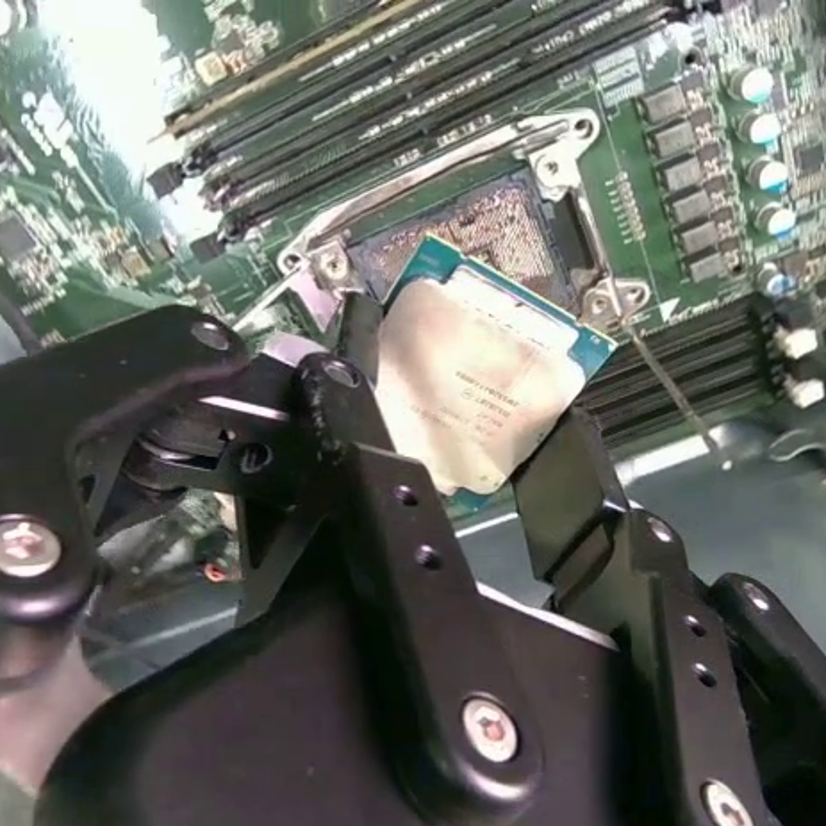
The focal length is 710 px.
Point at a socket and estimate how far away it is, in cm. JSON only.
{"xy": [471, 222], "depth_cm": 20.9}
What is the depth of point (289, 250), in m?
0.22
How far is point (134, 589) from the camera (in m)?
0.32
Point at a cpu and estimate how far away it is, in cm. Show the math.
Pixel: (475, 398)
Endpoints: (380, 326), (550, 430)
Apparent span = √((550 − 380)² + (430 − 326)²) = 199 px
Actual span ≈ 4.3 cm
Depth = focal length × actual span ÷ apparent span = 710 × 4.3 ÷ 199 = 15.3 cm
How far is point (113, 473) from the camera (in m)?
0.09
